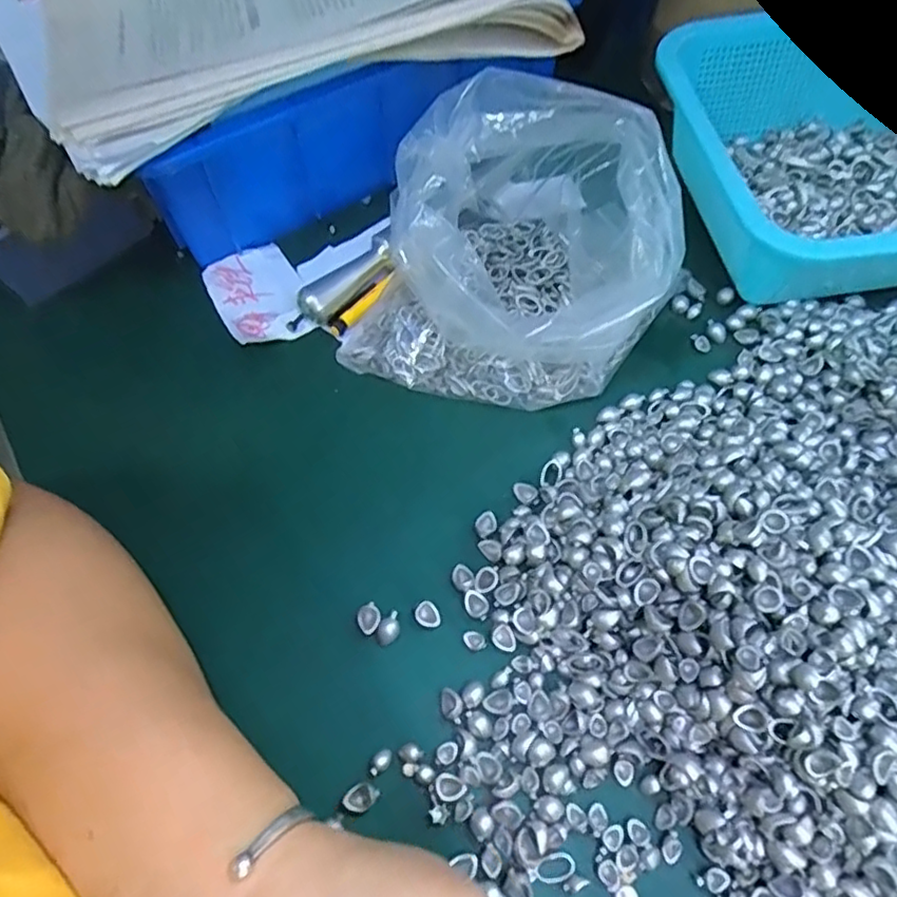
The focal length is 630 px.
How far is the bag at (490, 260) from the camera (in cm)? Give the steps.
Opposite edges: (578, 85), (481, 403)
Real size ≈ 17.2 cm
Apparent size = √((578 − 481)² + (403 − 85)²) = 332 px
Depth = focal length × real size / apparent size = 630 × 17.2 / 332 = 32.6 cm
